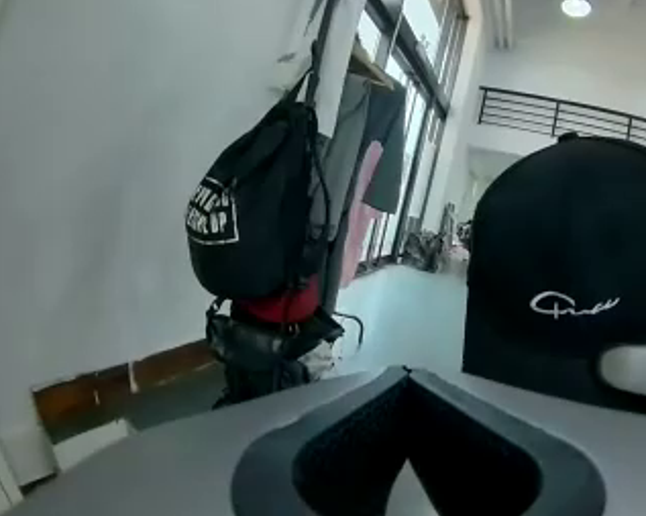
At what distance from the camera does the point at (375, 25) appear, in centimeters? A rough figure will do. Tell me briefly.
The point at (375, 25) appears at a camera distance of 224 centimeters.
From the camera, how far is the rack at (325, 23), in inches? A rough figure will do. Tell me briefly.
Measured from the camera, the rack at (325, 23) is 28 inches away.
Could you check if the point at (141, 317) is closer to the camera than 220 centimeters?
Yes
